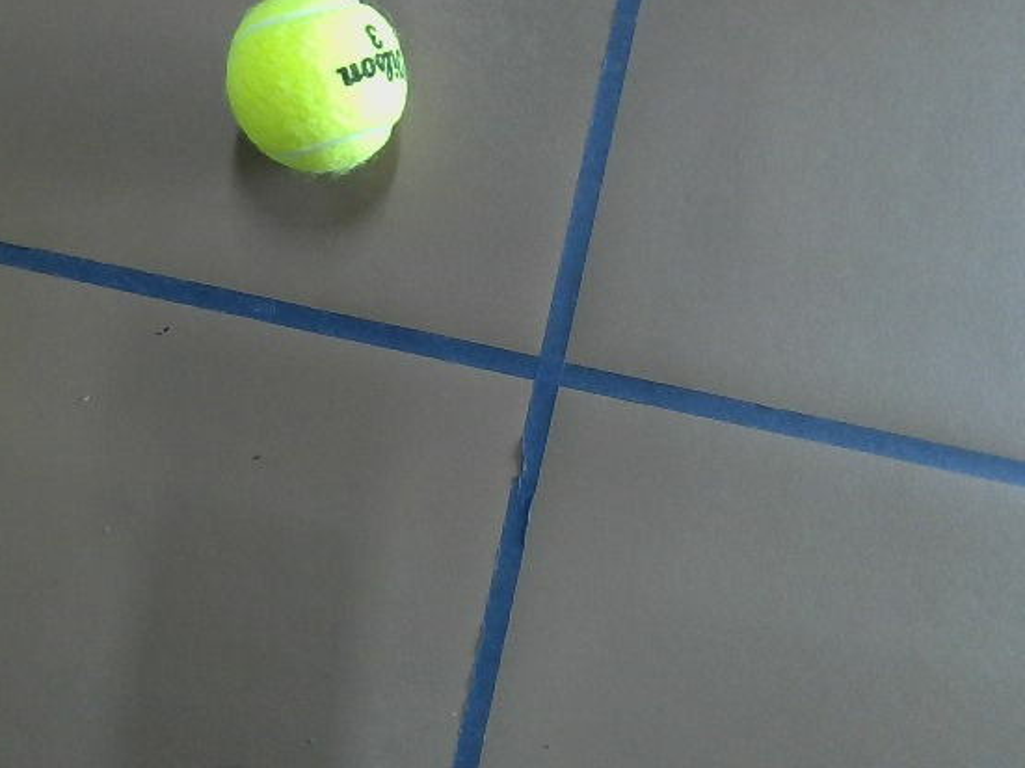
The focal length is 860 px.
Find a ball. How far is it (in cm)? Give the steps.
Location: (315, 62)
Edge pixels: (227, 79), (406, 79)
Span in pixels = 406 - 227 = 179 px
True span ≈ 6.5 cm
Depth = focal length * true span / span in pixels = 860 * 6.5 / 179 = 31.2 cm
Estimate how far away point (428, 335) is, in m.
0.36
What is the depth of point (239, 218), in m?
0.36
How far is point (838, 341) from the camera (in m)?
0.35
